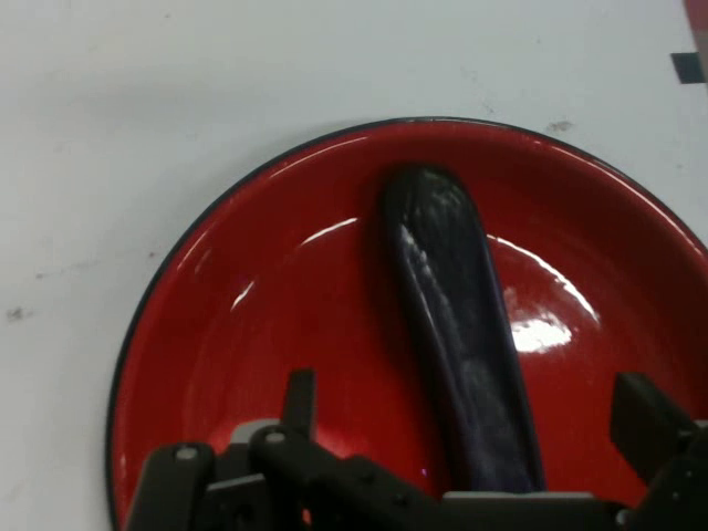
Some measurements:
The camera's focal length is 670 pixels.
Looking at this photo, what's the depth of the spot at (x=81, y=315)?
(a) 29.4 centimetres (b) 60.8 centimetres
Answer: (a) 29.4 centimetres
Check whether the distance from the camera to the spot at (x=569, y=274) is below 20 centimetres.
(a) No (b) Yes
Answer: (a) No
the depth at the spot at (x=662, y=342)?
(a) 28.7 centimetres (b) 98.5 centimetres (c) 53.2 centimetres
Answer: (a) 28.7 centimetres
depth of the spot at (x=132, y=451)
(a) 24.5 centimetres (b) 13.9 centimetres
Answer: (a) 24.5 centimetres
